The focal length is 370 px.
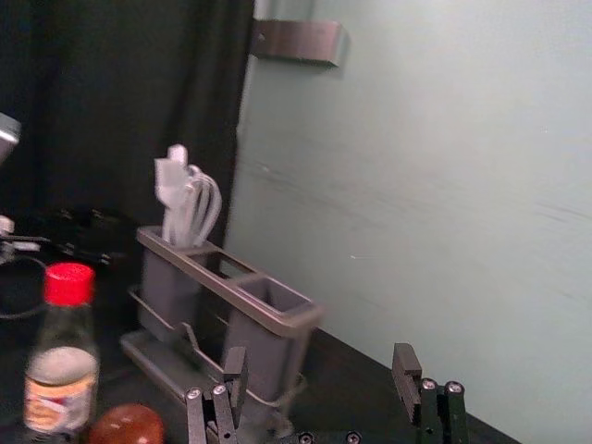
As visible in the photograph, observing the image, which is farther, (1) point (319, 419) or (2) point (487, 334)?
(2) point (487, 334)

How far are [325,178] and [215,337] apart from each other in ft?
1.706

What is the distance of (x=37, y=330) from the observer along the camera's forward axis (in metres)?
0.451

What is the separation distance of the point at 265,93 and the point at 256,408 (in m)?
0.853

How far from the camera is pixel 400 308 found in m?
0.852

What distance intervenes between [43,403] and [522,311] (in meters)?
0.773

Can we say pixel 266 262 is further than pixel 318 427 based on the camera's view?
Yes

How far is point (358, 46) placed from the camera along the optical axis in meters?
0.840

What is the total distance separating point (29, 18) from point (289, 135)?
58.7cm

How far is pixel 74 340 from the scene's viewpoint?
10.89 inches

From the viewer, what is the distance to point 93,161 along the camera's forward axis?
87.8 cm

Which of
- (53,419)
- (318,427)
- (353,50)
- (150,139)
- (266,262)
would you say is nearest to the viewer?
(53,419)

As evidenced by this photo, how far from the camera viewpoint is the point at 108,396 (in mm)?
386

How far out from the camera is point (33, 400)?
0.902ft

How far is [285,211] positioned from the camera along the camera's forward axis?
3.305ft

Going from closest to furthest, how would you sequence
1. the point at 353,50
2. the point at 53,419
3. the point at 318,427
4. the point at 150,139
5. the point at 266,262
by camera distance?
the point at 53,419, the point at 318,427, the point at 353,50, the point at 150,139, the point at 266,262

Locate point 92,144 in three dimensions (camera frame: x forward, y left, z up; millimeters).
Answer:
(860, 484, 186)

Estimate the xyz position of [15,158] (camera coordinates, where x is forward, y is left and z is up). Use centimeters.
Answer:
(75.2, 58.4, 13.4)

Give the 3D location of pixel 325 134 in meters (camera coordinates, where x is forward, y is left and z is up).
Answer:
(0.914, -0.075, 0.222)

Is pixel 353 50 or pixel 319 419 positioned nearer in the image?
pixel 319 419

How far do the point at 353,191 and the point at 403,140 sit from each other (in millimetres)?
167

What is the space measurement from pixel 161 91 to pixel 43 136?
0.288m

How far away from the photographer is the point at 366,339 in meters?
0.909
